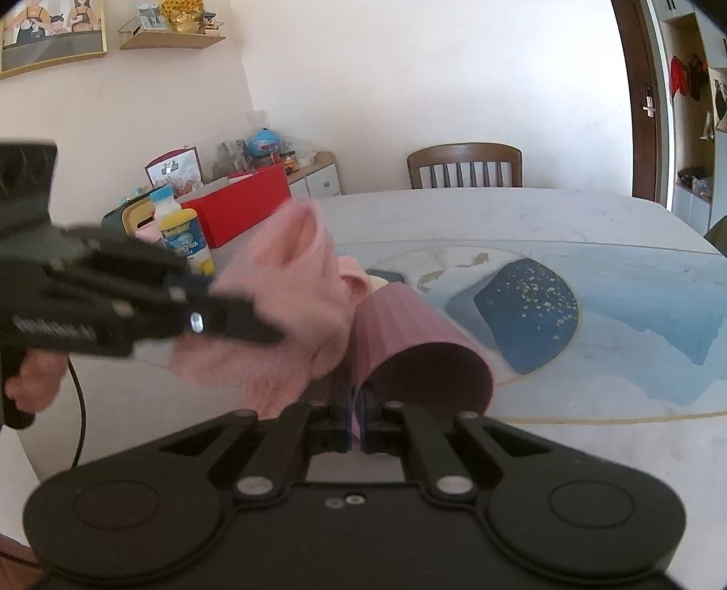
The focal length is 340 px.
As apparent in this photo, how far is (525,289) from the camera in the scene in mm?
312

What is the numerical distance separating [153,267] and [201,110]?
4.293 feet

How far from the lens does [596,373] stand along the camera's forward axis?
20.1 centimetres

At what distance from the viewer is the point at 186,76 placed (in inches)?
37.61

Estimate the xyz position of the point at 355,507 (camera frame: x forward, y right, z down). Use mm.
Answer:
(52, 0, 34)

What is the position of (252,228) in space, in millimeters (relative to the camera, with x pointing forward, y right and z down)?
(711, -235, -179)

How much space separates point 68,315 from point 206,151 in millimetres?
1313

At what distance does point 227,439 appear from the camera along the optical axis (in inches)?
2.79

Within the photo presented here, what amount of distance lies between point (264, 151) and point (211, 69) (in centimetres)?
46.6

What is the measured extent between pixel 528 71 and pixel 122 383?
1.497 metres

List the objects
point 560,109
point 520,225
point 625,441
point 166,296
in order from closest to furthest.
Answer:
point 166,296, point 625,441, point 520,225, point 560,109

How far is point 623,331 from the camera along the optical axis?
8.93 inches

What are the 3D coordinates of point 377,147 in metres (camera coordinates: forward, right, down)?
(1.307, 0.082, -0.683)

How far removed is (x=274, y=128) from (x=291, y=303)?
5.022ft

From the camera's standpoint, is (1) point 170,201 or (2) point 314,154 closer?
(1) point 170,201

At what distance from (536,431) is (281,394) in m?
0.154

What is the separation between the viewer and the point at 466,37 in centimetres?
93.7

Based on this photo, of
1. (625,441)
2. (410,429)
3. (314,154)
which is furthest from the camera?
(314,154)

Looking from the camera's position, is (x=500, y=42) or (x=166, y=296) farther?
(x=500, y=42)

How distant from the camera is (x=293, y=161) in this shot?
1.219 meters

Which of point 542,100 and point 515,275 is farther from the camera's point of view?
point 542,100

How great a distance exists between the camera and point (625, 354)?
0.206m

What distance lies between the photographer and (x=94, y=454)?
0.215 metres
